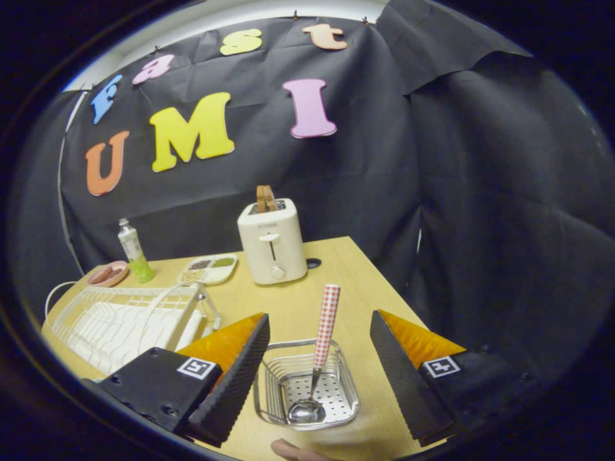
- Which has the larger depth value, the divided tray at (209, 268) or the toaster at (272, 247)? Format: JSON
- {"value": "divided tray"}
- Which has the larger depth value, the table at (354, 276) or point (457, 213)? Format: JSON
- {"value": "point (457, 213)"}
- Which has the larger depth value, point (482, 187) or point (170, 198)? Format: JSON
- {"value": "point (170, 198)"}
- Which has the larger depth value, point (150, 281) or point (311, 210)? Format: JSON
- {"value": "point (311, 210)"}
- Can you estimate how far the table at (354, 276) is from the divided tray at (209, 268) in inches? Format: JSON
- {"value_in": 14.7}
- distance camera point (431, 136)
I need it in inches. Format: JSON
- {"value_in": 22.5}
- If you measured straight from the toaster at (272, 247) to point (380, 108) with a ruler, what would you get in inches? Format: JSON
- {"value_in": 28.2}
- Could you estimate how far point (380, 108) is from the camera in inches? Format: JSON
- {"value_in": 25.1}
